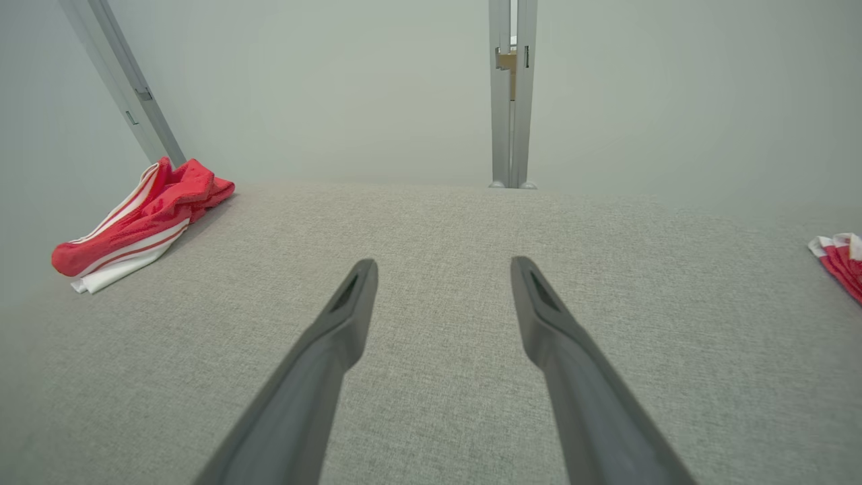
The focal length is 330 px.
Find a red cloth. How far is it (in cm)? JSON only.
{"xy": [172, 197], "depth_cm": 38.8}
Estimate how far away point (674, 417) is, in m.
0.17
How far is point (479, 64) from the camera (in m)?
0.62
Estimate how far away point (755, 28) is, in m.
0.47
